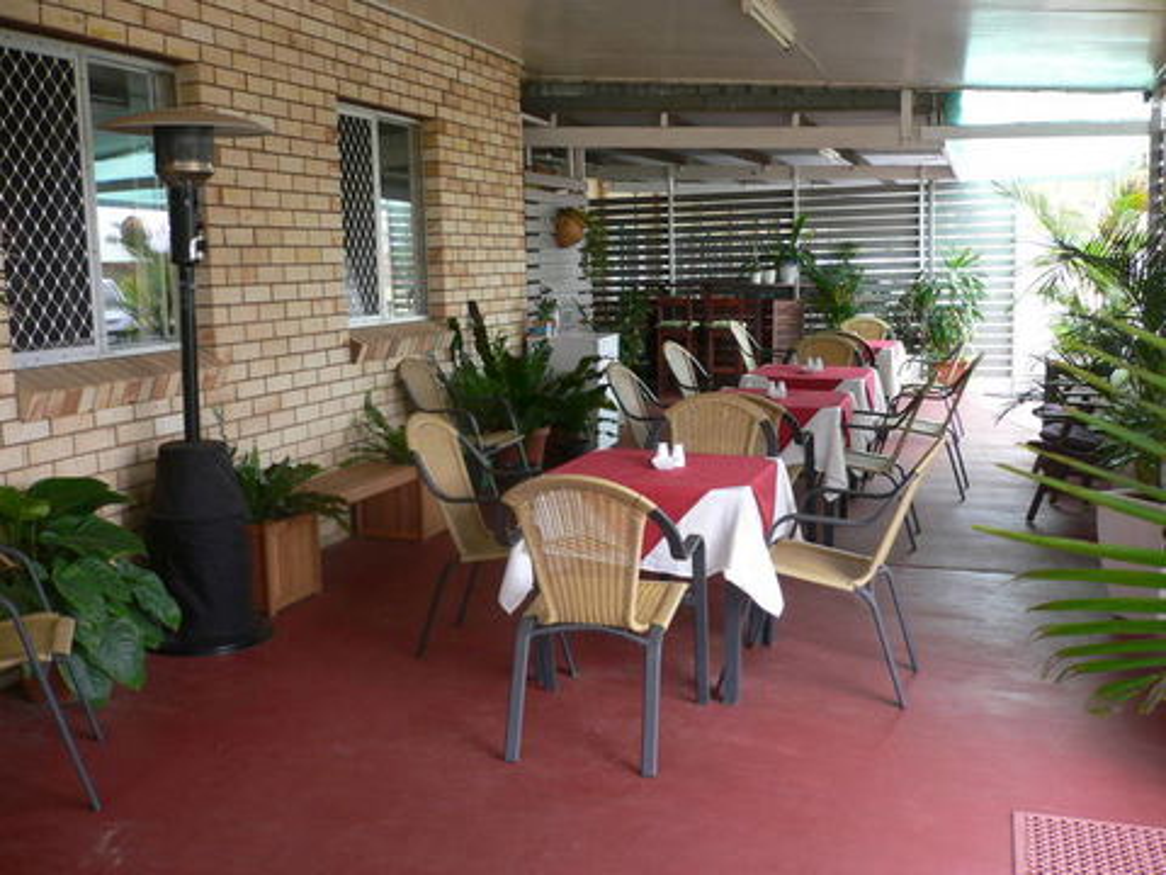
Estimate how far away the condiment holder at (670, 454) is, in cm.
430.4
